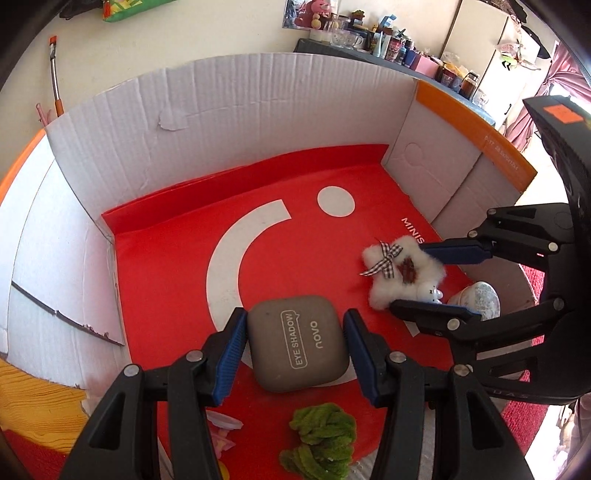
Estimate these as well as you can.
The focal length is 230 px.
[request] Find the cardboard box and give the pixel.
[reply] x=229, y=110
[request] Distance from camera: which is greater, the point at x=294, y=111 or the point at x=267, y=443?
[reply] point at x=294, y=111
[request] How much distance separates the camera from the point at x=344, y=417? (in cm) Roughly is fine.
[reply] 8
